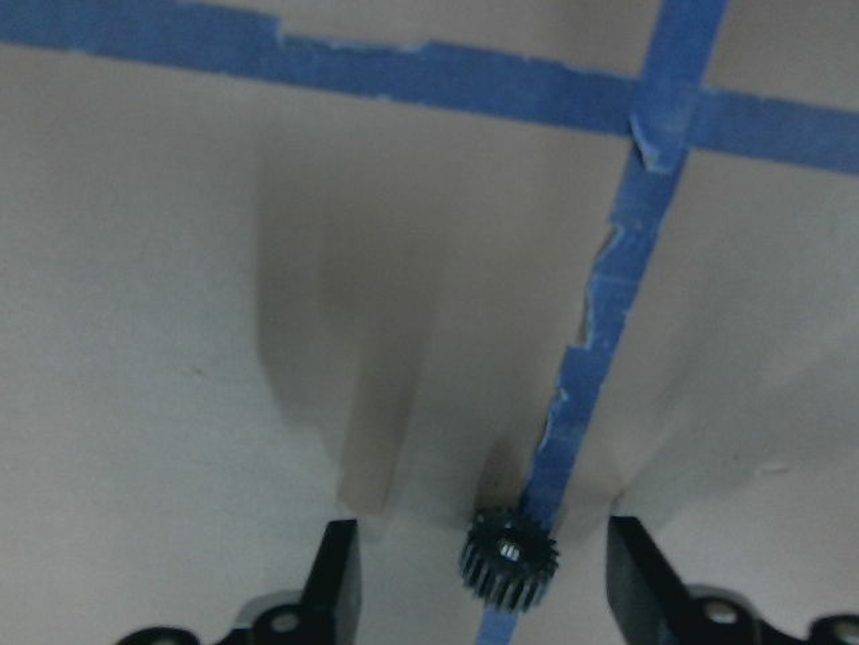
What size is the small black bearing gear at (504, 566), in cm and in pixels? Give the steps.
Actual size ≈ 2.1 cm
Opposite edges: (487, 603), (528, 517)
Apparent size = √((528 − 487)² + (603 − 517)²) = 95 px
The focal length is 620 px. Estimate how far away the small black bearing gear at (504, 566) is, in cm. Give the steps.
Depth = focal length × actual size / apparent size = 620 × 2.1 / 95 = 13.7 cm
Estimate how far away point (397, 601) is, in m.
0.172
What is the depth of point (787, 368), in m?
0.131
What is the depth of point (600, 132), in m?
0.106
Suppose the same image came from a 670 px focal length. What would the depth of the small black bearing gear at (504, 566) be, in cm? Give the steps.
Depth = focal length × actual size / apparent size = 670 × 2.1 / 95 = 14.8 cm
